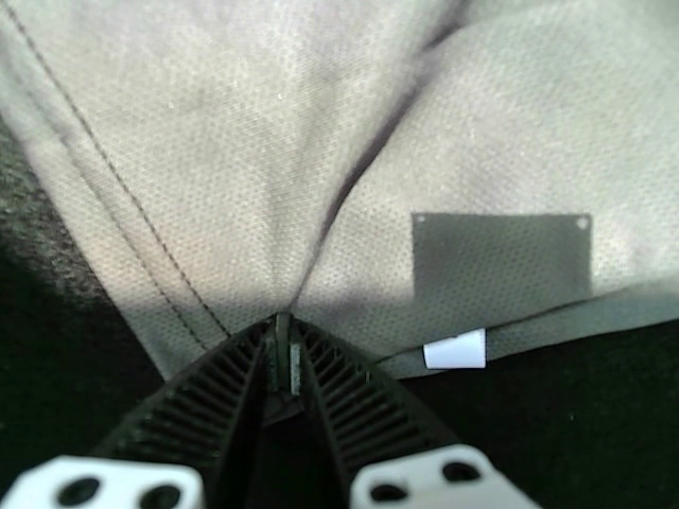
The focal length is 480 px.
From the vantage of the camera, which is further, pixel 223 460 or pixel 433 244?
pixel 433 244

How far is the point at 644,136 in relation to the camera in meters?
0.12

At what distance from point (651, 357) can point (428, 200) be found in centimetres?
8.3

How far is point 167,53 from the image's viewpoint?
0.413 ft

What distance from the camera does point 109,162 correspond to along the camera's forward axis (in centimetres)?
12.7

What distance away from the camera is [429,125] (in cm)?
12.6

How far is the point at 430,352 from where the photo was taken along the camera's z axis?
0.14 m

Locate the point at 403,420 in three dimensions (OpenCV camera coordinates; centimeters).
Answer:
(1.4, 3.3, 9.2)

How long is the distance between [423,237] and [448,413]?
5.7 cm

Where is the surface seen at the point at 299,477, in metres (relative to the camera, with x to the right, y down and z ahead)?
(-0.009, 0.071, 0.149)

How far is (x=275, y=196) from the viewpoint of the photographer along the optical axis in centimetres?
12.9

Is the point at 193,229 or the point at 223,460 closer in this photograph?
the point at 223,460

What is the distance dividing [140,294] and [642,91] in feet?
0.47

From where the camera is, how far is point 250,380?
4.08 inches

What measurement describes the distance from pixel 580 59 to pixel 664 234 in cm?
5.0

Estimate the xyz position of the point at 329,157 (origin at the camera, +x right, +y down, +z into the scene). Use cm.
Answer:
(0.0, -2.4, 12.6)

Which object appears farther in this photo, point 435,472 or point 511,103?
point 511,103

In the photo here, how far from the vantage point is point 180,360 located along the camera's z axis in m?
0.14

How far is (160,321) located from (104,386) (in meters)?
0.03

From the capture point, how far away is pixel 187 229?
0.13 meters
